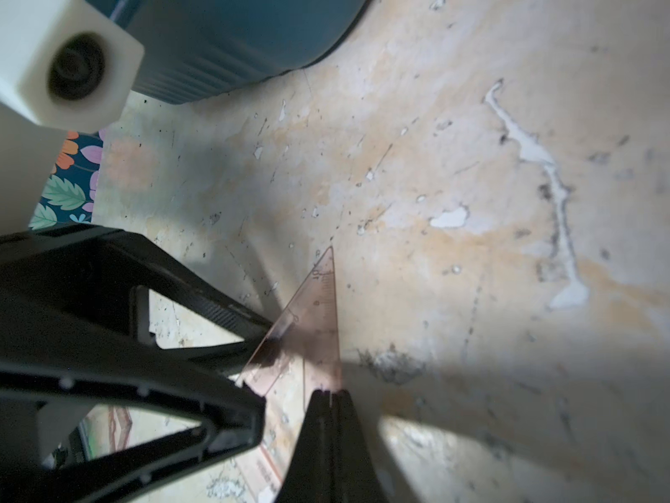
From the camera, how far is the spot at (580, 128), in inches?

The depth is 2.6 in.

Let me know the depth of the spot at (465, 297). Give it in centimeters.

7.8 cm or so.

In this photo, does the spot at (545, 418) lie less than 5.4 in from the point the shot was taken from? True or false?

true

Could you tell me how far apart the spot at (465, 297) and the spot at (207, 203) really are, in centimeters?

That's roughly 15.8 cm.

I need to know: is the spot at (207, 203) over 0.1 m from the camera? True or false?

true

